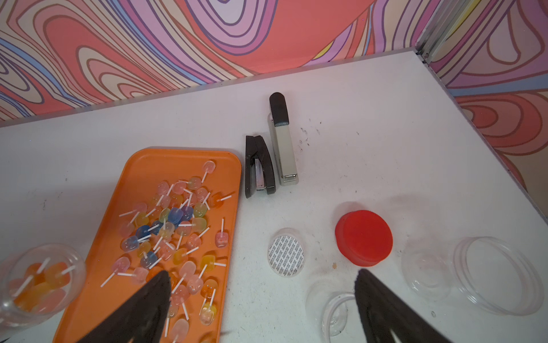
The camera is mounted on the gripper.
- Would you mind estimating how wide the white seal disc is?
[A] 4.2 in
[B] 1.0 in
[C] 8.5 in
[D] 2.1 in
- [D] 2.1 in
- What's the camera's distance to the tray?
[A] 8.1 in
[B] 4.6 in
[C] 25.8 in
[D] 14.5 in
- [D] 14.5 in
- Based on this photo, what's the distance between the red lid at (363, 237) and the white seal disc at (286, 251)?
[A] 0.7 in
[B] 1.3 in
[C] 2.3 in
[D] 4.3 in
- [D] 4.3 in
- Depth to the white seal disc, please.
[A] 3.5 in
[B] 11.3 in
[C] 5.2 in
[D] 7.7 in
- [B] 11.3 in
